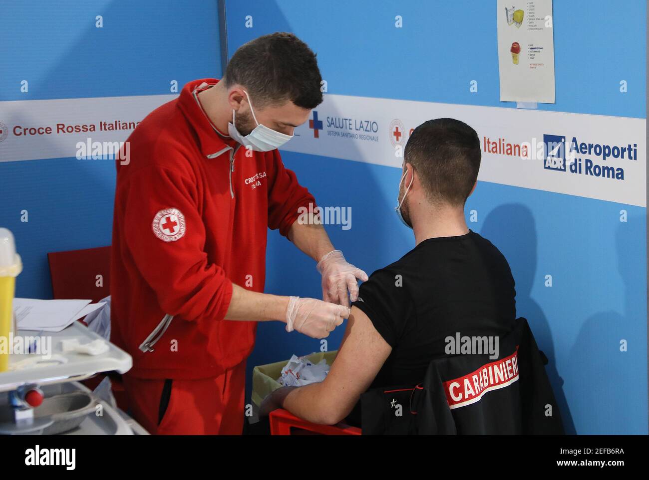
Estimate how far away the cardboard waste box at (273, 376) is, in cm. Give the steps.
Opposite edges: (246, 410), (336, 352)
Actual size: about 42.0 cm
Apparent size = sqrt((336 - 246)^2 + (410 - 352)^2) = 107 px
Focal length: about 700 px
Distance from the camera = focal length * actual size / apparent size = 700 * 42.0 / 107 = 274.8 cm
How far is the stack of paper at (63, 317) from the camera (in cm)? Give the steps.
Opposite edges: (13, 302), (103, 304)
Actual size: about 24.8 cm
Apparent size = sqrt((103 - 13)^2 + (304 - 302)^2) = 90 px
Distance from the camera = focal length * actual size / apparent size = 700 * 24.8 / 90 = 192.9 cm
